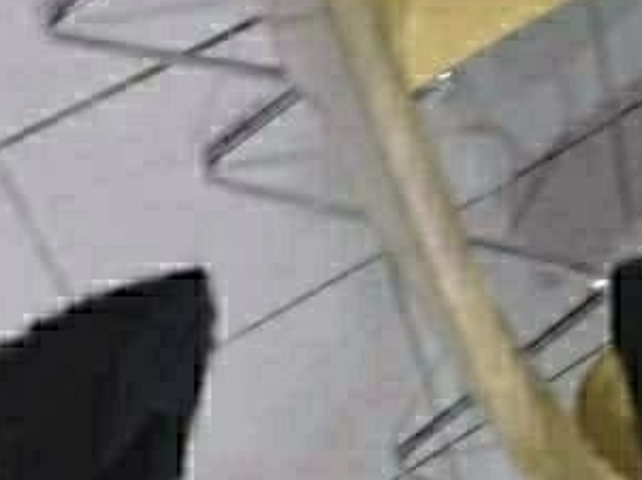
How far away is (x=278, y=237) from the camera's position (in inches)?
46.46

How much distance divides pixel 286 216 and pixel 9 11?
0.295 metres

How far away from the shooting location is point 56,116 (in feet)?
3.422

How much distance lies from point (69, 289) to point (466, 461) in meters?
0.478

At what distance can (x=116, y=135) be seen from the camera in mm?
1071

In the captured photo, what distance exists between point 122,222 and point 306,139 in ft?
0.540

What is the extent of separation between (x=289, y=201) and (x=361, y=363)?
19.1 centimetres

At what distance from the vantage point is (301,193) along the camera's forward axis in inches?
46.19

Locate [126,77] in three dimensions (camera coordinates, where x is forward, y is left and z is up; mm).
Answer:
(1056, 142, 119)

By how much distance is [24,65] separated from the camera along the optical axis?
101.3cm

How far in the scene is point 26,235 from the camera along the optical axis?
1071 mm

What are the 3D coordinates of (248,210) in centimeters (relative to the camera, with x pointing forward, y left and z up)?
(115.5, 5.8, 2.4)

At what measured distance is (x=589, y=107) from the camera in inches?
50.49

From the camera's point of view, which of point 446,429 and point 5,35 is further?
point 446,429

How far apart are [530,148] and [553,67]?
0.252 feet

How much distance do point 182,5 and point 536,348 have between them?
0.540 metres

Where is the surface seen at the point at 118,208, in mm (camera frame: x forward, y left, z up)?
(1098, 154, 24)

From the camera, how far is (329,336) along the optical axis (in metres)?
1.250

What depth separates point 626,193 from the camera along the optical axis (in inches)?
53.11
